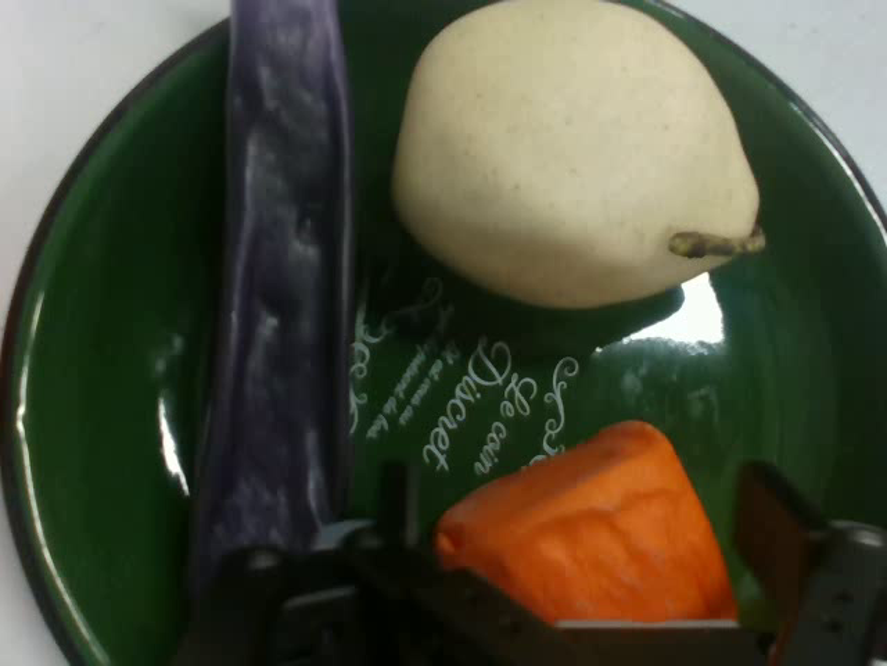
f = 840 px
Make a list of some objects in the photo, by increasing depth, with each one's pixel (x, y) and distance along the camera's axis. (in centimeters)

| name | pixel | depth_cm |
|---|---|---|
| orange carrot piece | [614, 527] | 16.4 |
| pale yellow pear | [550, 153] | 18.0 |
| purple eggplant | [273, 465] | 18.1 |
| green plate | [778, 355] | 22.8 |

